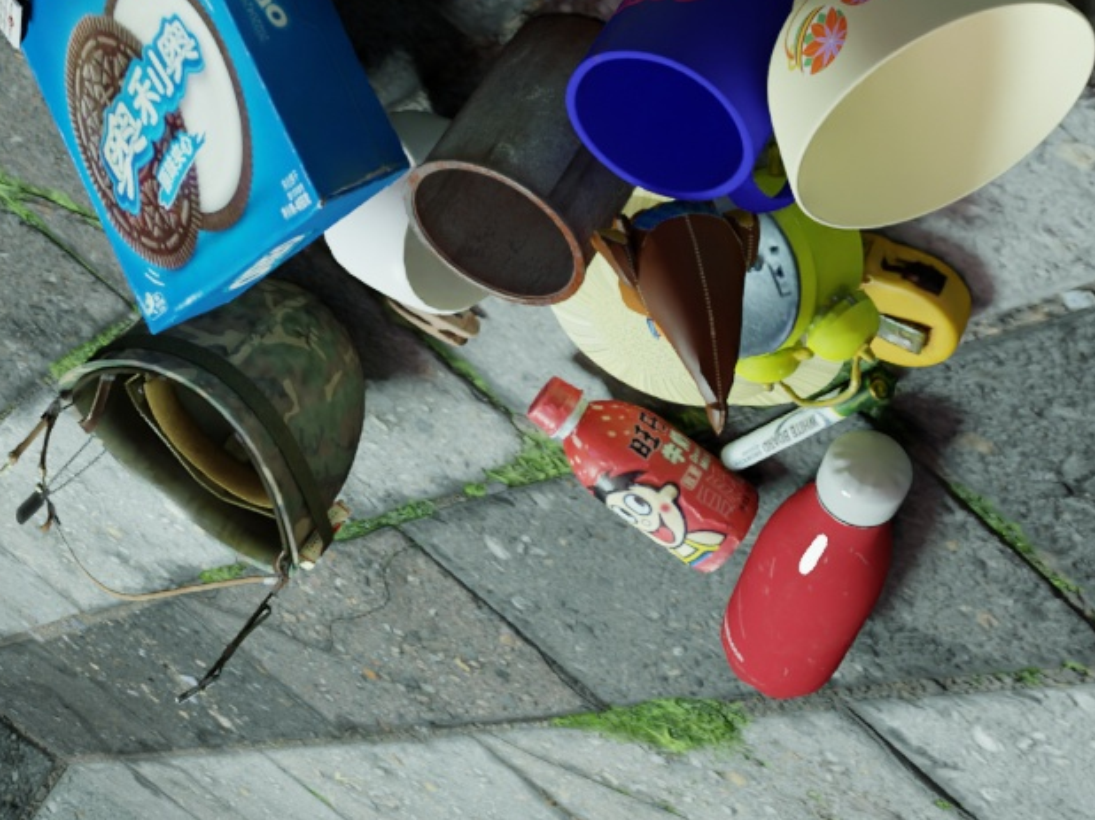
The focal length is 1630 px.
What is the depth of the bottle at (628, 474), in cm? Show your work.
Edges: (537, 394), (742, 541)
Actual size across the view ≈ 14.5 cm
Size in pixels = √((742 - 537)² + (541 - 394)²) = 252 px
Depth = focal length × actual size / size in pixels = 1630 × 14.5 / 252 = 93.8 cm
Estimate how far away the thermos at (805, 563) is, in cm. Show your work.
Edges: (885, 435), (756, 690)
Actual size across the view ≈ 15.9 cm
Size in pixels = √((885 - 756)² + (690 - 435)²) = 286 px
Depth = focal length × actual size / size in pixels = 1630 × 15.9 / 286 = 90.6 cm
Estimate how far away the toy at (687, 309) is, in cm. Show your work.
Edges: (597, 235), (724, 427)
Actual size across the view ≈ 9.8 cm
Size in pixels = √((724 - 597)² + (427 - 235)²) = 230 px
Depth = focal length × actual size / size in pixels = 1630 × 9.8 / 230 = 69.5 cm
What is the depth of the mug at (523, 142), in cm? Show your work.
Edges: (602, 21), (433, 252)
Actual size across the view ≈ 13.3 cm
Size in pixels = √((602 - 433)² + (252 - 21)²) = 286 px
Depth = focal length × actual size / size in pixels = 1630 × 13.3 / 286 = 75.8 cm
